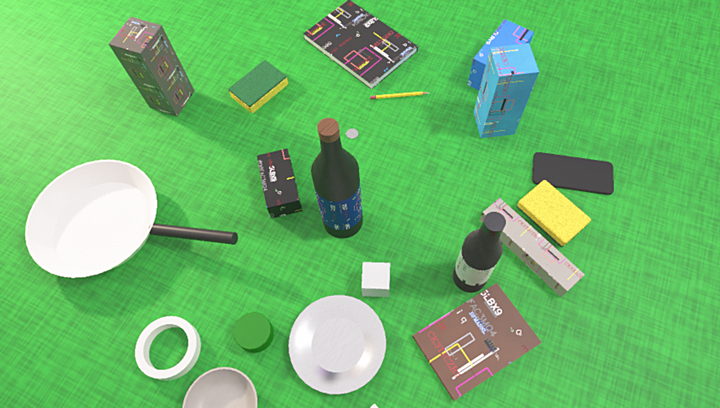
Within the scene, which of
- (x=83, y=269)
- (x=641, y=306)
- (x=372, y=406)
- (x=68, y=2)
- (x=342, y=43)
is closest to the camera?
(x=372, y=406)

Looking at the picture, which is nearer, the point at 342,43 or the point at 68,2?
the point at 342,43

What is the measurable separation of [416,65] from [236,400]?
768 mm

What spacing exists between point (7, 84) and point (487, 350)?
46.18 inches

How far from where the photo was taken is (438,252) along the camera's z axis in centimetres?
93.2

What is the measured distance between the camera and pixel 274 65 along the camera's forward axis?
115.0 cm

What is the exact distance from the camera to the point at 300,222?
97.1 centimetres

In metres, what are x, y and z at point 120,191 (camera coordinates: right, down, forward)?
(-0.473, -0.024, 1.012)

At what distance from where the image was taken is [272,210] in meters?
0.948

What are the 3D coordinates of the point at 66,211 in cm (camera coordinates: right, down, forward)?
(-57.2, 1.4, 99.7)

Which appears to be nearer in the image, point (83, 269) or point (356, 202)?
point (356, 202)

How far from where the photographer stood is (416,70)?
1.127m

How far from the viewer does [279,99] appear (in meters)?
1.107

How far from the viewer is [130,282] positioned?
92.9cm

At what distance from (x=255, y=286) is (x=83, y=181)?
0.418 m

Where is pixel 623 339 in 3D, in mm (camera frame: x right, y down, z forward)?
(438, 225, 849)

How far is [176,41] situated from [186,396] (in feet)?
2.633

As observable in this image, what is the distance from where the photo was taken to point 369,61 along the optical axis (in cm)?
112.3

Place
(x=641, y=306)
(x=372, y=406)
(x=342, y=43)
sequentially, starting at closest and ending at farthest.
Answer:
(x=372, y=406), (x=641, y=306), (x=342, y=43)

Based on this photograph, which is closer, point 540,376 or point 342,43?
point 540,376

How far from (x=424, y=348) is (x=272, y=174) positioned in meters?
0.419

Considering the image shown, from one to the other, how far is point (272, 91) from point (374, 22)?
0.292 m

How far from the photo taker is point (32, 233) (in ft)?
3.088
